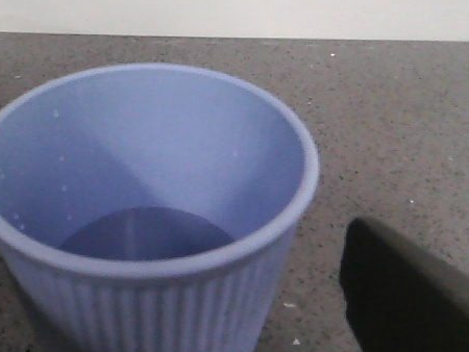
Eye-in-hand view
How far must I push the gripper forward so the fingertips line up with the cup at x=142, y=192?
1) 13 millimeters
2) 50 millimeters
3) 25 millimeters
2) 50 millimeters
For alignment with the cup at x=142, y=192, what lateral step should the arm take?
left by 6 millimeters
